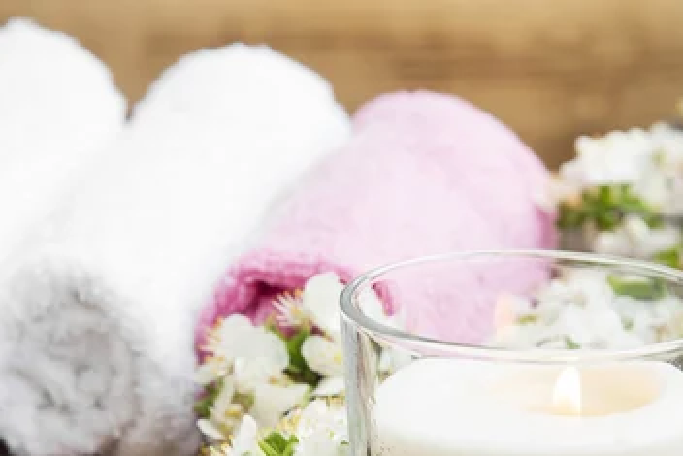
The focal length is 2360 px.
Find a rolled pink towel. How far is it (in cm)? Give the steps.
Location: (404, 212)
Edges: (218, 286), (544, 169)
Size in the image = √((544 − 218)² + (286 − 169)²) = 346 px
True size ≈ 9.4 cm
Depth = focal length × true size / size in the image = 2360 × 9.4 / 346 = 64.1 cm
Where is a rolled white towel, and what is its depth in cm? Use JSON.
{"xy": [144, 262], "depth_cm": 58.6}
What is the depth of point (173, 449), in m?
0.59
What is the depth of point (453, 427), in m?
0.47
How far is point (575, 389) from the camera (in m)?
0.47
